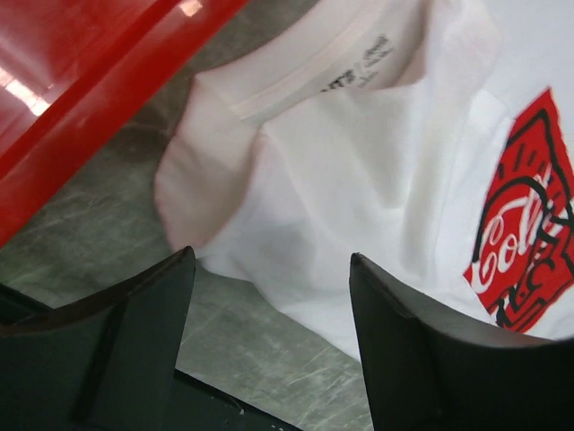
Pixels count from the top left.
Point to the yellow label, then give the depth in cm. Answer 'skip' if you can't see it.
skip
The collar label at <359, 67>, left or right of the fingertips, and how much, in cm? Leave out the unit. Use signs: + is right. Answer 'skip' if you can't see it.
+4.8
